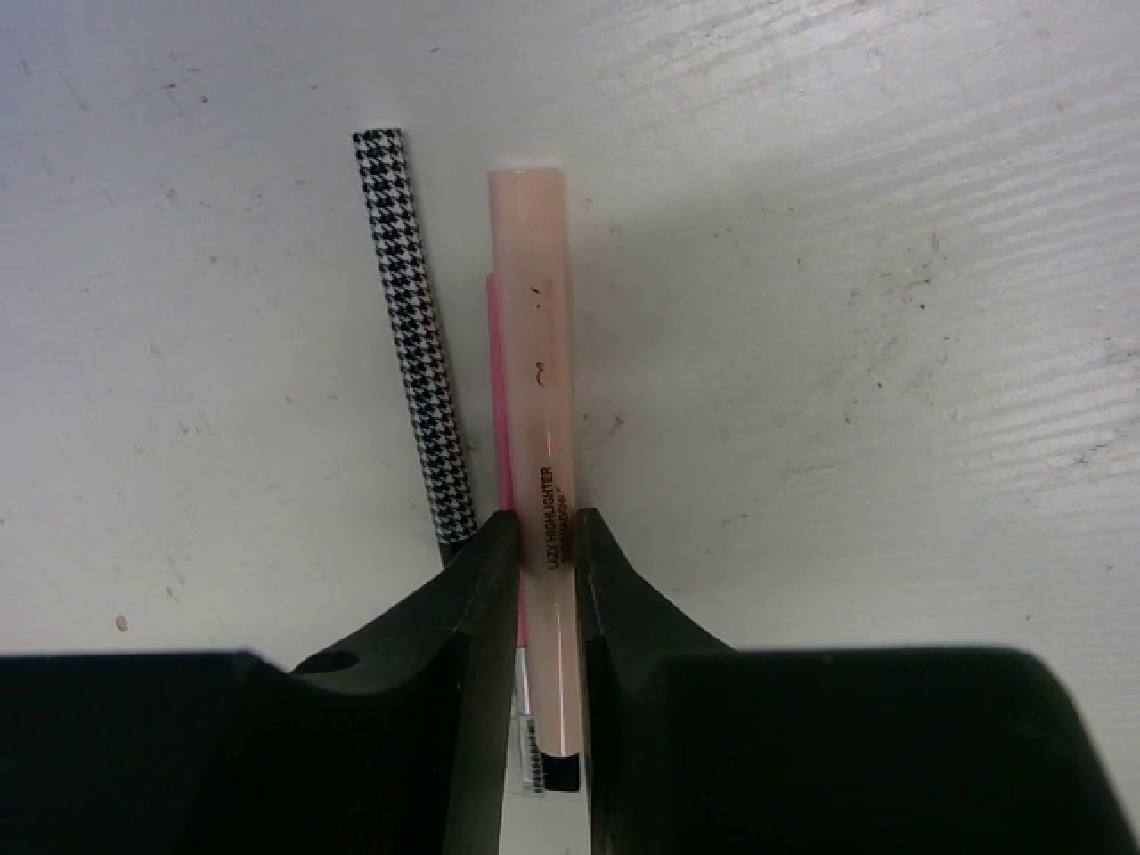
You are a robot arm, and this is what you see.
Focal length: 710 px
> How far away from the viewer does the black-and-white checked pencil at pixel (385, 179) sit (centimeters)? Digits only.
13.4
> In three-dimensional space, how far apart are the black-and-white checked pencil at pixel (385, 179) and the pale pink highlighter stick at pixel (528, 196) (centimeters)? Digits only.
2.9
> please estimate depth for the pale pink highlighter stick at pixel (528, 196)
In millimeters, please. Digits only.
127
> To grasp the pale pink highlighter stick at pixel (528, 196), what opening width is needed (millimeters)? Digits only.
12
